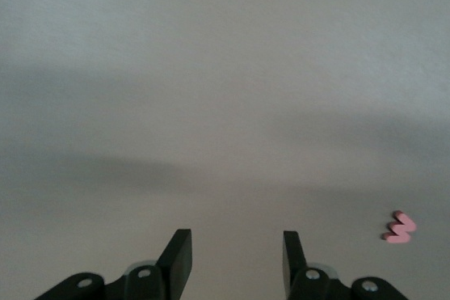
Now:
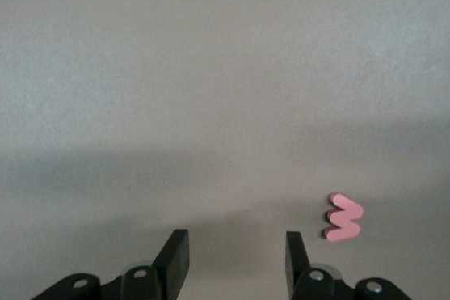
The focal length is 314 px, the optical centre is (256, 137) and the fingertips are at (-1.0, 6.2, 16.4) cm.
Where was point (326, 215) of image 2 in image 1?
[388, 225]
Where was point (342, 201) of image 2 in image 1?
[403, 218]
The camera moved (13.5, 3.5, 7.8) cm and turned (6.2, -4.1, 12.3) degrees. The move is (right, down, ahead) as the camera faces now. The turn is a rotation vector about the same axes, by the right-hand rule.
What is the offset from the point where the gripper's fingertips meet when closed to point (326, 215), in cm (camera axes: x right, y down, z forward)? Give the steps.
In image 1: (388, 225)
Lens distortion: small
Without the rotation = (388, 225) rotated by (-6.2, 4.1, -12.3) degrees = (441, 231)
Disparity in x = 441 − 326 = 115 px
Pixels from centre = 441 − 256 = 185 px
Depth = (focal length × move right − pixels from centre × move ahead) ÷ disparity = (314 × 13.5 − 185 × 7.8) ÷ 115 = (4239 − 1443) ÷ 115 = 2796 ÷ 115 = 24.3 cm
Right of the camera = (x − centre x) × depth ÷ focal length = (326 − 256) × 24.3 ÷ 314 = 5.4 cm
Down from the camera = (y − centre y) × depth ÷ focal length = (215 − 137) × 24.3 ÷ 314 = 6.0 cm
Offset = (right, down, depth) − fingertips = (5.4, 6.0, 24.3) − (-1.0, 6.2, 16.4) = (6.4, -0.2, 7.9) cm
Would the fingertips close on that exact spot? no
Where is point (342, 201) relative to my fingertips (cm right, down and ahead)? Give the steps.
In image 1: (403, 218)
Lens distortion: small
Without the rotation = (403, 218) rotated by (-6.2, 4.1, -12.3) degrees = (455, 221)
Disparity in x = 455 − 342 = 113 px
Pixels from centre = 455 − 256 = 199 px
Depth = (focal length × move right − pixels from centre × move ahead) ÷ disparity = (314 × 13.5 − 199 × 7.8) ÷ 113 = (4239 − 1552.2) ÷ 113 = 2686.8 ÷ 113 = 23.8 cm
Right of the camera = (x − centre x) × depth ÷ focal length = (342 − 256) × 23.8 ÷ 314 = 6.5 cm
Down from the camera = (y − centre y) × depth ÷ focal length = (201 − 137) × 23.8 ÷ 314 = 4.9 cm
Offset = (right, down, depth) − fingertips = (6.5, 4.9, 23.8) − (-1.0, 6.2, 16.4) = (7.5, -1.3, 7.4) cm
Would the fingertips close on that exact spot? no
